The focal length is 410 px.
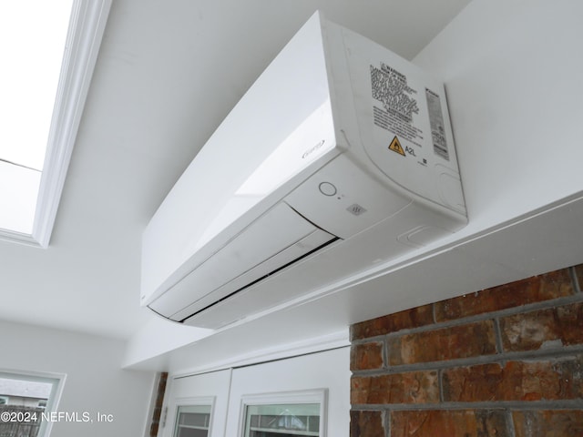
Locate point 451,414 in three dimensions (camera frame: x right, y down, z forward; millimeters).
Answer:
(273, 335, 703)

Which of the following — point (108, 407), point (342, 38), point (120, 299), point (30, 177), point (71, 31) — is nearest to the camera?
point (342, 38)

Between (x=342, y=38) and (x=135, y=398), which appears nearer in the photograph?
(x=342, y=38)

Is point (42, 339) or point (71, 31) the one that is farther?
point (42, 339)

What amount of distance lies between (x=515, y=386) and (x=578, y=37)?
0.49 m

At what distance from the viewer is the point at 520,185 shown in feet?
1.61

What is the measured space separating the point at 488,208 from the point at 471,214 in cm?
3

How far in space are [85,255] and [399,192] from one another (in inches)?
54.0

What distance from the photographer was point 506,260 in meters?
0.59

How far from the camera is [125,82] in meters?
0.84

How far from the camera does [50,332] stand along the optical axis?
2.44 m

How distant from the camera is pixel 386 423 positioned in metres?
0.82

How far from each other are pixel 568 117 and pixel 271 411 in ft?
4.21

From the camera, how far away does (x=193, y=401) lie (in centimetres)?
207

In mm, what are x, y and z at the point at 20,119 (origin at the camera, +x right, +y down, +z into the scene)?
(-687, -251, 1044)

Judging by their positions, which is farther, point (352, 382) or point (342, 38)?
point (352, 382)

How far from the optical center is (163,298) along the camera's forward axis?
1.03 metres

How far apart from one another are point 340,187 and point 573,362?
0.40 meters

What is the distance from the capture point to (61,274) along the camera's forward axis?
168 centimetres

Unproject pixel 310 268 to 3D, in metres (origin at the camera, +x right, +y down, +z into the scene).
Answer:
(0.03, 0.09, 0.72)

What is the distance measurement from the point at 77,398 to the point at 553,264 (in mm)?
2569

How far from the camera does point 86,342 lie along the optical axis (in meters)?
2.50

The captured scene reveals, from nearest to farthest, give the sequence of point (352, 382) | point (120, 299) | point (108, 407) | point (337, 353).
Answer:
1. point (352, 382)
2. point (337, 353)
3. point (120, 299)
4. point (108, 407)
